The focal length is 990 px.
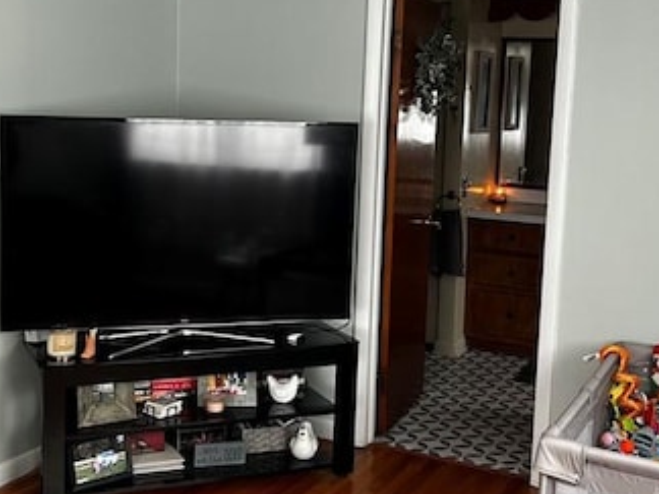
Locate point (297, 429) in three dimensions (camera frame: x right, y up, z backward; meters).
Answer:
(-0.14, -0.77, -4.25)

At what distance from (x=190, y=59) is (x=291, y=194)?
1.08 m

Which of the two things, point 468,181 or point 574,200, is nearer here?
point 574,200

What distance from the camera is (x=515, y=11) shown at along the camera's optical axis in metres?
6.19

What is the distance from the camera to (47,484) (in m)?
3.73

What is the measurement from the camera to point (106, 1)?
4.23 m

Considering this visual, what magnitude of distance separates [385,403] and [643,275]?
1376 millimetres

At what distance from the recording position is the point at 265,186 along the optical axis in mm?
4088

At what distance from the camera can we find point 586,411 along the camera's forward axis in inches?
131

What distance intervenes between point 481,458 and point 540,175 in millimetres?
2380

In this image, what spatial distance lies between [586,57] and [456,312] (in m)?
2.47

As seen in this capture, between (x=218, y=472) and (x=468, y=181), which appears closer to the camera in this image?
(x=218, y=472)

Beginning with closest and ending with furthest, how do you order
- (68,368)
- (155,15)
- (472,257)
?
(68,368) → (155,15) → (472,257)

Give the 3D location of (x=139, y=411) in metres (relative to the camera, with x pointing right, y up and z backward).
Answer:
(-0.77, -0.66, -3.98)

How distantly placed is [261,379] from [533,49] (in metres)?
3.21

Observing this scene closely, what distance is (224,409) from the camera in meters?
4.12

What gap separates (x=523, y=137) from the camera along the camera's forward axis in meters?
6.43

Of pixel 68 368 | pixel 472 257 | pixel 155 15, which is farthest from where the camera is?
pixel 472 257

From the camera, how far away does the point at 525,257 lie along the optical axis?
6.00 metres

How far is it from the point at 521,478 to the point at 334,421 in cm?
83

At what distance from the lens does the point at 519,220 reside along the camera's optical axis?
593 centimetres

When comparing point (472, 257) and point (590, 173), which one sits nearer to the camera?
point (590, 173)

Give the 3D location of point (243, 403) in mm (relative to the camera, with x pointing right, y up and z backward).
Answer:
(-366, -656, -4185)
